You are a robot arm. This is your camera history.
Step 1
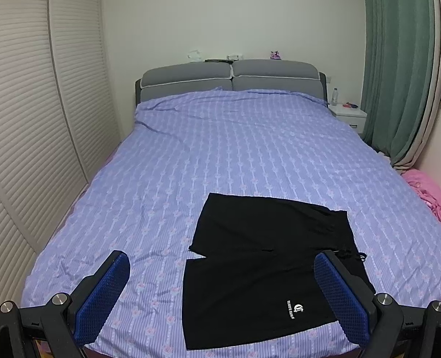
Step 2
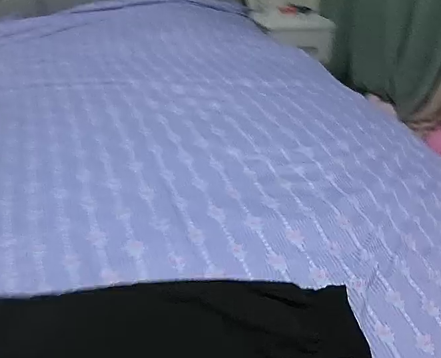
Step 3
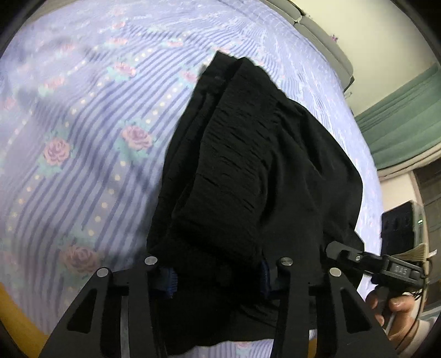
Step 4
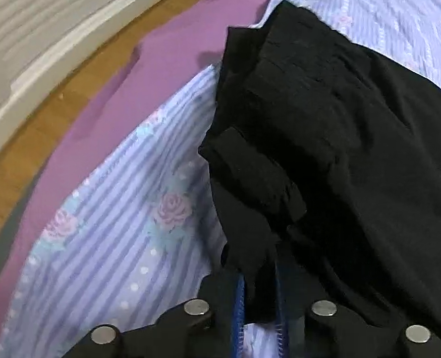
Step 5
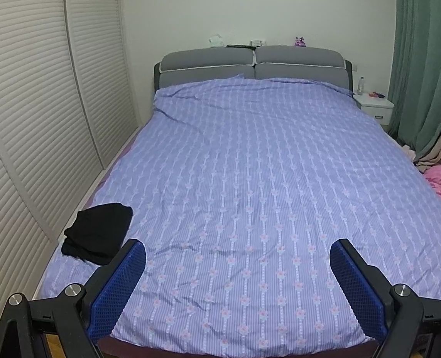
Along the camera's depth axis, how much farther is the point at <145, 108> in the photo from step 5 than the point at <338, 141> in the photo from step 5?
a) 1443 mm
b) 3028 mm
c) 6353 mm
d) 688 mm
a) 1443 mm
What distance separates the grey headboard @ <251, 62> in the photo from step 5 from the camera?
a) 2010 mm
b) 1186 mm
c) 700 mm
a) 2010 mm
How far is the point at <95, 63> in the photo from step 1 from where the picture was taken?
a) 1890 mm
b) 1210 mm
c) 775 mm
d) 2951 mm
a) 1890 mm
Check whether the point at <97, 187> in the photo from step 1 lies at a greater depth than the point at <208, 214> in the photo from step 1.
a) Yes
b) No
a) Yes
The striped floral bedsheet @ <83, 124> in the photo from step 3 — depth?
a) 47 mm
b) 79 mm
b) 79 mm
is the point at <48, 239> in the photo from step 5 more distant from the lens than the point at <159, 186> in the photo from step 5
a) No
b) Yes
b) Yes
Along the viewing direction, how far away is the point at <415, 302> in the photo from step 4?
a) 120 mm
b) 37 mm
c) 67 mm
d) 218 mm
a) 120 mm
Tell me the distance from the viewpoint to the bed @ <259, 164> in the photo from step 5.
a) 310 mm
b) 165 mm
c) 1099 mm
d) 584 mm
c) 1099 mm
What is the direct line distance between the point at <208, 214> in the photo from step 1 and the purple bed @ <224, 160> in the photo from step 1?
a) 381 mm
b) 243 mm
a) 381 mm
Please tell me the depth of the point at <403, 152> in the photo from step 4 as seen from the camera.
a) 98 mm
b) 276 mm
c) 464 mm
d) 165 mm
d) 165 mm
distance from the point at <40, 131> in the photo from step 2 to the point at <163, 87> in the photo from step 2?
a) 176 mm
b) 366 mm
b) 366 mm
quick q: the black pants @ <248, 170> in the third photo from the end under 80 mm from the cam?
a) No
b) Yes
a) No
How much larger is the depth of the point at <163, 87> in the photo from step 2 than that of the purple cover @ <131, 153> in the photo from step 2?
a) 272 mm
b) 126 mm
a) 272 mm
